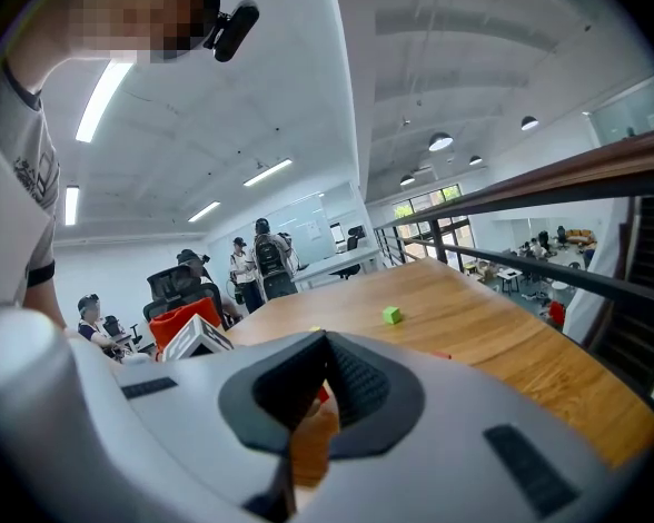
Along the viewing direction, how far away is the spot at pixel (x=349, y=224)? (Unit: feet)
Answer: roughly 15.6 feet
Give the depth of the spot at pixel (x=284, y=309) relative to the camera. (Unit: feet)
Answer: roughly 2.6 feet
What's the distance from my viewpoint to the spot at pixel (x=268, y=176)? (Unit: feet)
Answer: roughly 14.3 feet
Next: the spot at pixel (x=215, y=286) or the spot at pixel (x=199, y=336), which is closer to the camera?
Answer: the spot at pixel (x=199, y=336)
